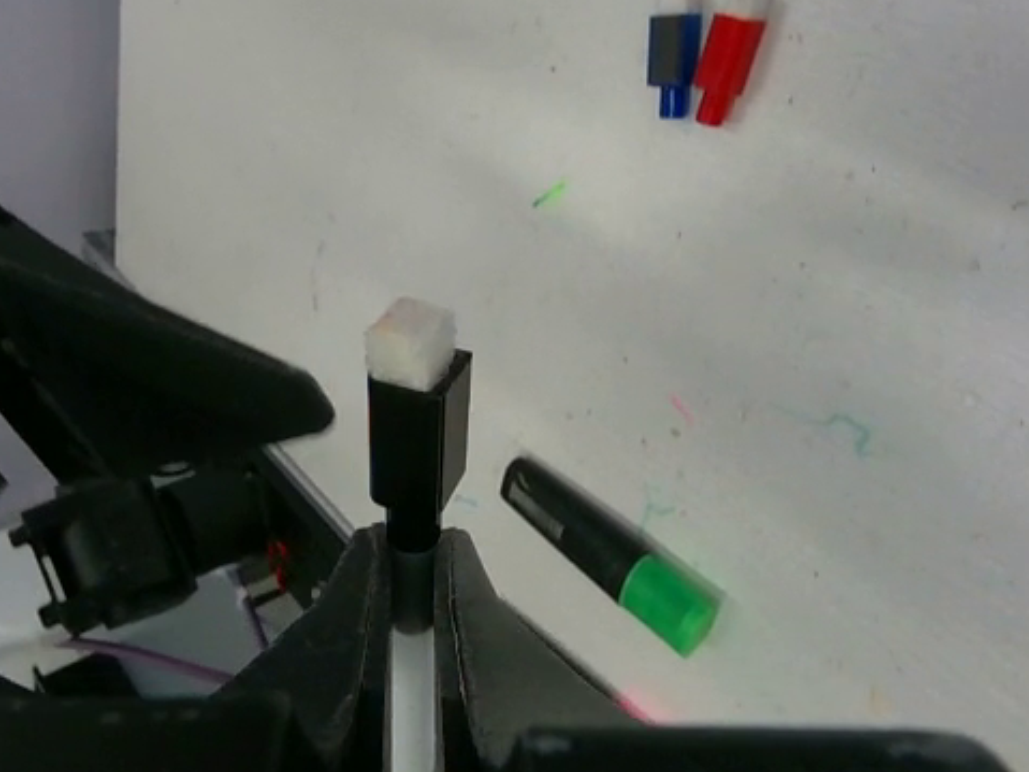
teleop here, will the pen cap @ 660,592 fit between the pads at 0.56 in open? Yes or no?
No
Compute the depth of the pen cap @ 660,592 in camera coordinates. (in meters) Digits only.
0.321
